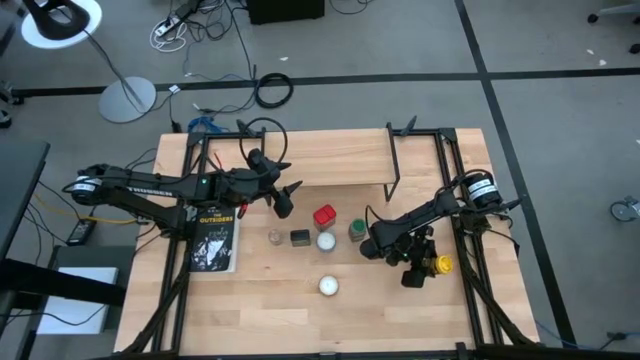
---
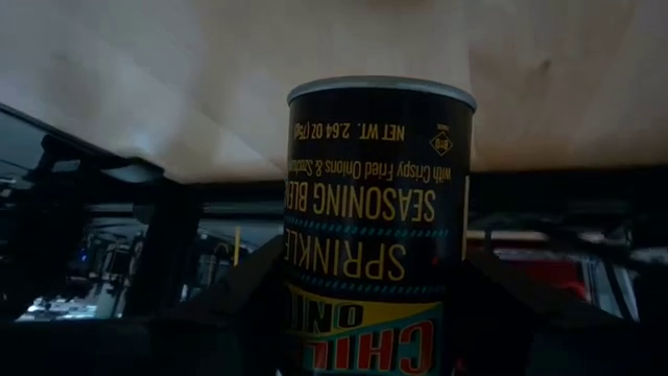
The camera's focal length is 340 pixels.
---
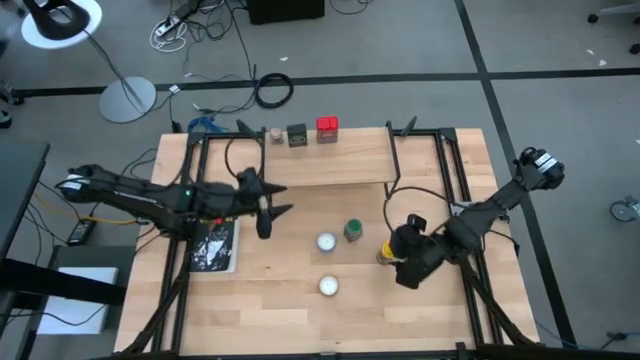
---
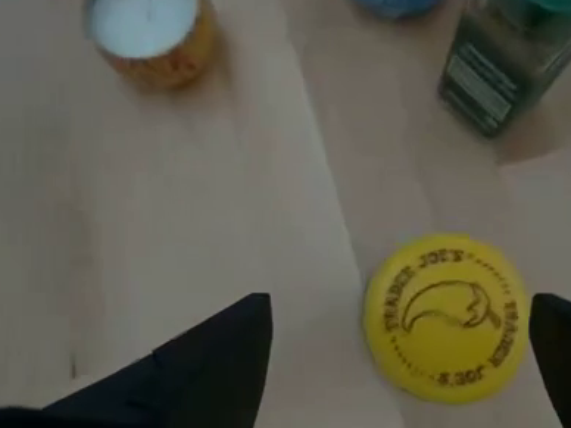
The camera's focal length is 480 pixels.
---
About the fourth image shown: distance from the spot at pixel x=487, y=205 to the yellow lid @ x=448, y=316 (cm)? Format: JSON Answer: {"estimate_cm": 12.9}
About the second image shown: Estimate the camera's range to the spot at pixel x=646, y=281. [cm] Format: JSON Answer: {"estimate_cm": 17.9}
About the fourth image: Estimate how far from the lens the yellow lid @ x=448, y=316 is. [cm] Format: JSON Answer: {"estimate_cm": 13.8}
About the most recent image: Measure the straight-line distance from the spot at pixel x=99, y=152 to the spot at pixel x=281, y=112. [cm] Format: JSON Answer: {"estimate_cm": 10.4}
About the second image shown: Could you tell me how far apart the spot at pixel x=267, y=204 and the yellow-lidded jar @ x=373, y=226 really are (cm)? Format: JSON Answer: {"estimate_cm": 21.9}
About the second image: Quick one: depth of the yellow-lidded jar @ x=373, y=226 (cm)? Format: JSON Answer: {"estimate_cm": 7.1}
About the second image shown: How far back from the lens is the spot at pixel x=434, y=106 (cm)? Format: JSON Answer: {"estimate_cm": 7.4}
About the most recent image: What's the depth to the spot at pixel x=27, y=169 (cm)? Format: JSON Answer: {"estimate_cm": 28.8}
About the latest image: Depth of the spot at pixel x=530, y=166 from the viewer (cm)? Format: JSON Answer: {"estimate_cm": 24.8}
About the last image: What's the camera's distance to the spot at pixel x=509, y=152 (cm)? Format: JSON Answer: {"estimate_cm": 25.1}
